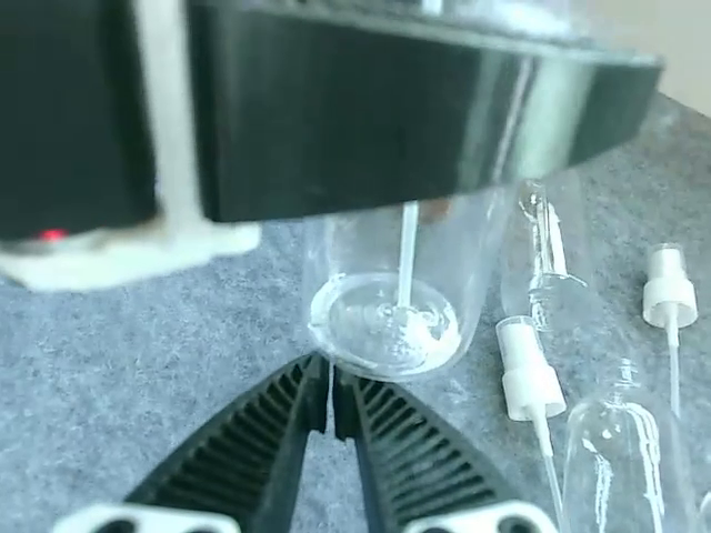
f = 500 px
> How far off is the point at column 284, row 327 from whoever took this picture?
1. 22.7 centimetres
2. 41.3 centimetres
1. 22.7 centimetres
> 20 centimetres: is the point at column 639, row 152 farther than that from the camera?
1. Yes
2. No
1. Yes
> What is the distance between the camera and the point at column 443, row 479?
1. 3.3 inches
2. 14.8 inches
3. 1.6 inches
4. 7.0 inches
1. 3.3 inches
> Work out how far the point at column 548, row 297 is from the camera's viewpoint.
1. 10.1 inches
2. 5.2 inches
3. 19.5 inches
1. 10.1 inches
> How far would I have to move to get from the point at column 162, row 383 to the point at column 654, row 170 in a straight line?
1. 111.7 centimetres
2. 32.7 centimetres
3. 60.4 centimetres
2. 32.7 centimetres
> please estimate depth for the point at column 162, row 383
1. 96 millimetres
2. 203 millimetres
2. 203 millimetres
